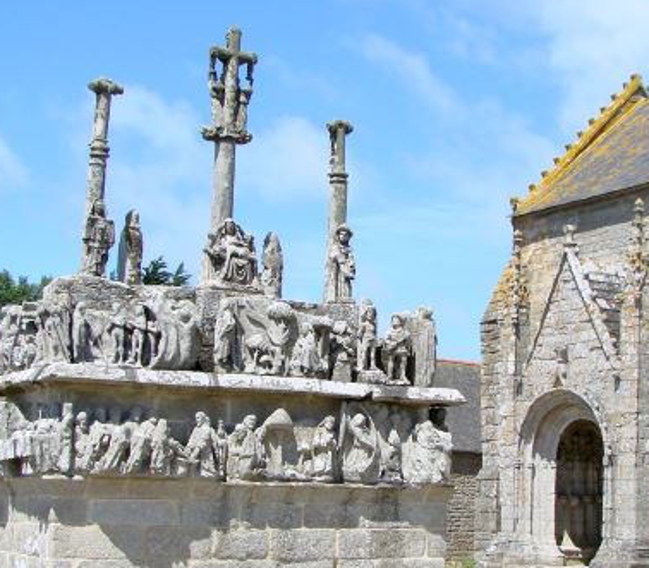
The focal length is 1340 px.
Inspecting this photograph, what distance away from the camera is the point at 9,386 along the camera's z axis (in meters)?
10.9

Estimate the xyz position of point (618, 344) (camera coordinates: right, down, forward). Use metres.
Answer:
(4.56, 0.93, 20.73)

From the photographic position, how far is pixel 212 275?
11.2 m

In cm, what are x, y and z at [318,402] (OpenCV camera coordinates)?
(-5, 98, 1108)

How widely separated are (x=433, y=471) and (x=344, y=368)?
1.16 m

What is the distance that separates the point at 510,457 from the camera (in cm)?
2227

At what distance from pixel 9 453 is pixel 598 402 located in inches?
490

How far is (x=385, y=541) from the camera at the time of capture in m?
11.2

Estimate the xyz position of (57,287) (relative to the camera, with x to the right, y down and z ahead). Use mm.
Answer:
(-2060, 27, 10430)

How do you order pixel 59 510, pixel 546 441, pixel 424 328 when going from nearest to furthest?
pixel 59 510, pixel 424 328, pixel 546 441

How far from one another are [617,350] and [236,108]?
1064 cm

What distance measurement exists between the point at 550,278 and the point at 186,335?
1569cm

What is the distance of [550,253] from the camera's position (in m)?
25.4

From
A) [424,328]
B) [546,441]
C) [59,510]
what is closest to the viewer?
[59,510]

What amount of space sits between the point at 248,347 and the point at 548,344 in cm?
1195

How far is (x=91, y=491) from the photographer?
9.99 meters

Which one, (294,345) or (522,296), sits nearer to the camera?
(294,345)

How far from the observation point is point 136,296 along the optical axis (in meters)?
10.7

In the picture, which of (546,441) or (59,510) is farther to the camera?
(546,441)

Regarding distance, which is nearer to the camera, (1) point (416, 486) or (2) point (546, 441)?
(1) point (416, 486)

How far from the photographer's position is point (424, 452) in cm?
1135

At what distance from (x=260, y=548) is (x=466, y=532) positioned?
2019 cm

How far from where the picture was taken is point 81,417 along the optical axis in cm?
996
